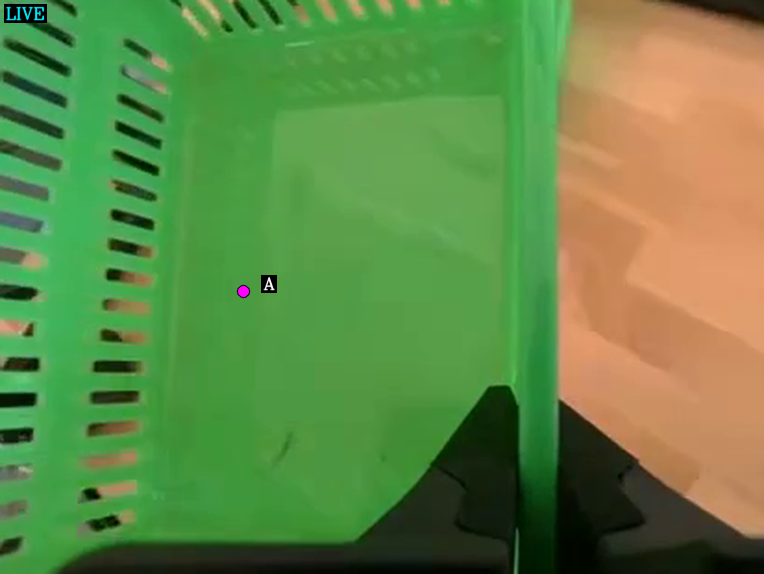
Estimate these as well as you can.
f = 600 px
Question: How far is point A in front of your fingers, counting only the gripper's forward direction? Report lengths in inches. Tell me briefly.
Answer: About 3.4 in, forward only.

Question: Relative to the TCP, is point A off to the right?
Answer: Nope.

